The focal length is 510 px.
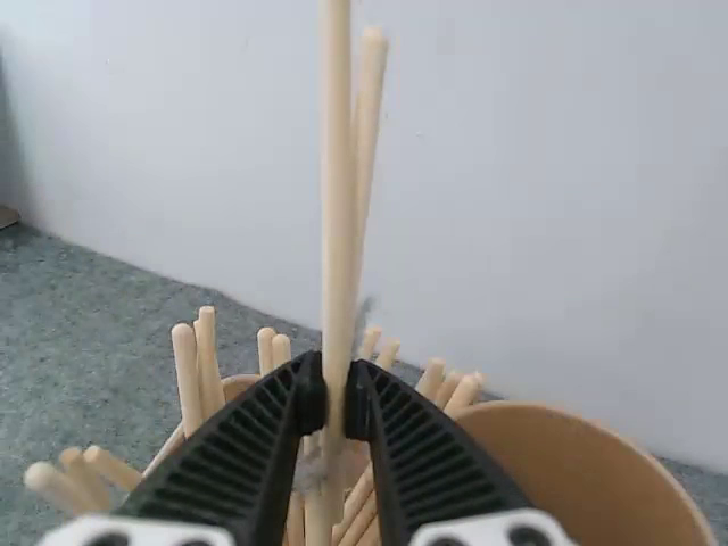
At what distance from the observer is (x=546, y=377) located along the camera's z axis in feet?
1.403

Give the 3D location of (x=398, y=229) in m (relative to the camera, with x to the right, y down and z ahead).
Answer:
(0.018, -0.034, 0.395)

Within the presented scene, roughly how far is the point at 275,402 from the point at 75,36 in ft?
1.387

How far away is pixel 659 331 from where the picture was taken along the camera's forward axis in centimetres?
36.9

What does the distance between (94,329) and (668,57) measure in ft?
1.476

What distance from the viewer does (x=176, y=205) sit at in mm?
468

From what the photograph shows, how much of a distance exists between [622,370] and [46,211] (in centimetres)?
56.7

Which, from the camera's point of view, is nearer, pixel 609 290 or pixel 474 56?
pixel 474 56

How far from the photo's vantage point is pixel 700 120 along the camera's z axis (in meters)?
0.286

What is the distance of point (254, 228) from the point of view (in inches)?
17.78

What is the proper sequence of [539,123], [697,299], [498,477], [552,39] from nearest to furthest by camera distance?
[498,477], [552,39], [539,123], [697,299]

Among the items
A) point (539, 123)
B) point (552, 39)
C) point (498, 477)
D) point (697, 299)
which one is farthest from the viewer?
point (697, 299)

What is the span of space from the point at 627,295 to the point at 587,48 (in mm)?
171

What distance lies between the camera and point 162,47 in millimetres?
381

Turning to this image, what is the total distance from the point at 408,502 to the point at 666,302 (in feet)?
1.098

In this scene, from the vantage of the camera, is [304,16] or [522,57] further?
[304,16]

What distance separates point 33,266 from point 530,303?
0.446m

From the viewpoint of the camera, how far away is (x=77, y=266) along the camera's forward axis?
0.488m

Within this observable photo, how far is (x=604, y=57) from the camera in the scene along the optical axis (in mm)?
285

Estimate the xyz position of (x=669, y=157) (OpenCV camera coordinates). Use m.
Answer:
(0.172, -0.068, 0.302)

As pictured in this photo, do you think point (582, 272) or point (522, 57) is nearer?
point (522, 57)

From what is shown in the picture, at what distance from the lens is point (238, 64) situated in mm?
367

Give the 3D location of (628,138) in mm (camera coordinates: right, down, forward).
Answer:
(149, -80, 304)
